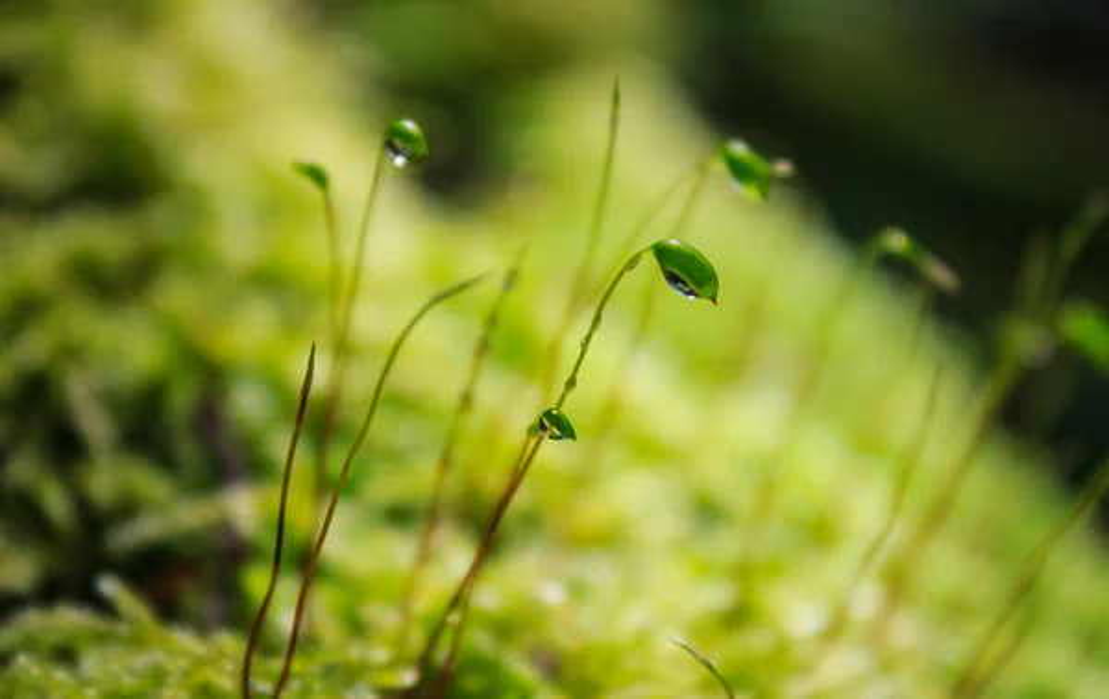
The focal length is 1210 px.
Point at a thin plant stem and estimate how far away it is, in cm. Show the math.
Pixel: (450, 452)
Opposite edges: (402, 651), (524, 252)
Span in pixels = √((524 - 402)² + (651 - 252)²) = 417 px
Physical span ≈ 2.2 cm
Distance = focal length × physical span / span in pixels = 1210 × 2.2 / 417 = 6.4 cm
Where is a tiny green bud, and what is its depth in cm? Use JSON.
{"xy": [915, 257], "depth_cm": 6.1}
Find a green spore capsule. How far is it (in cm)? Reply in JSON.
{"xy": [686, 270], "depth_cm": 4.9}
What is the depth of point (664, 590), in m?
0.074
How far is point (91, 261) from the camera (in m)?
0.083
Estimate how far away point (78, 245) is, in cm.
8.3
